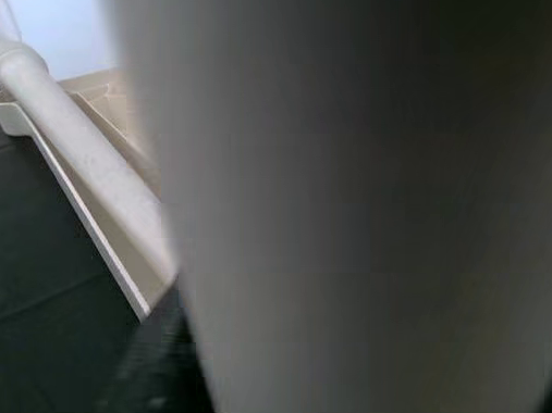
(1) Which one is less deep in the scene, point column 493, row 1 or point column 188, row 351?
Solution: Point column 493, row 1
(2) Which one is less deep in the scene, point column 235, row 359 or point column 8, row 350?
Solution: Point column 235, row 359
(3) Which one is less deep in the scene, point column 45, row 282 or point column 463, row 86?
Solution: Point column 463, row 86
(4) Depth reading at point column 221, row 70?
Solution: 0.047 m
(5) Let me check the distance from point column 8, row 350 to point column 45, row 282.
Solution: 0.050 m
